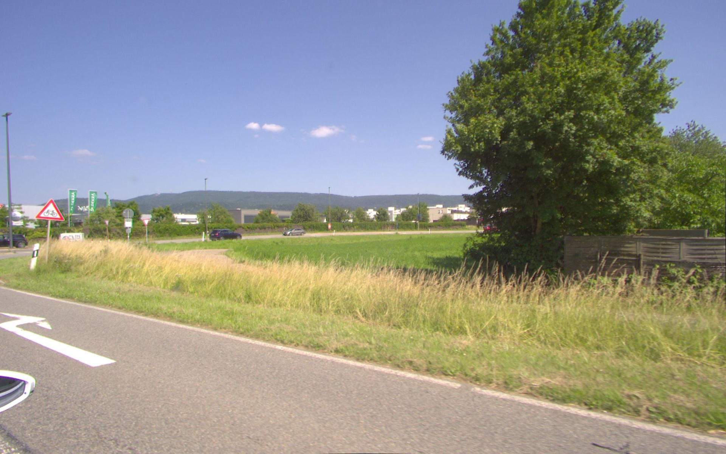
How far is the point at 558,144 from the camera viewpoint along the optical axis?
9.77 m

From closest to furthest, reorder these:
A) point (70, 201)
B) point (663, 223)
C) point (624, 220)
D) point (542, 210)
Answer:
point (542, 210) < point (624, 220) < point (663, 223) < point (70, 201)

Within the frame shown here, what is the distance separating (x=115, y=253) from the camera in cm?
1320

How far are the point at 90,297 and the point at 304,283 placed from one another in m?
4.91

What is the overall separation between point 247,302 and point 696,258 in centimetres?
1229

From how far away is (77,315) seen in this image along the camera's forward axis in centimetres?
699

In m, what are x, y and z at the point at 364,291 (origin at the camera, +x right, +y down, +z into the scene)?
(0.03, 1.20, 7.98)

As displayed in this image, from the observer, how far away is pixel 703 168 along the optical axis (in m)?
15.8

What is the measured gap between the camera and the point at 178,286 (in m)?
10.3

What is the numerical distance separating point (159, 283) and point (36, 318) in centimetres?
418

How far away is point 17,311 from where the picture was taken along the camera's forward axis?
727 centimetres

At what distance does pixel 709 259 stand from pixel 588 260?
9.47 feet

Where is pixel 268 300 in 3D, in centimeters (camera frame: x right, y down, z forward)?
(-218, 147, 856)

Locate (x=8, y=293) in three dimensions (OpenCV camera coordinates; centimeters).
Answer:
(-910, 146, 952)

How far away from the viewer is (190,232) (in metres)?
65.7

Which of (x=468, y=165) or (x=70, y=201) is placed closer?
(x=468, y=165)

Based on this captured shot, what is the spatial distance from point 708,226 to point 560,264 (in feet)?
24.7

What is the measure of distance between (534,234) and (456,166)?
3.56 metres

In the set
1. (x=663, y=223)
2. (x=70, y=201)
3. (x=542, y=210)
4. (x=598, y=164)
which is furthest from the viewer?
(x=70, y=201)

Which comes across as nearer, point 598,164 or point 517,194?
point 598,164

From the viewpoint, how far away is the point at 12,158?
35.6 metres

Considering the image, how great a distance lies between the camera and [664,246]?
10.8 meters
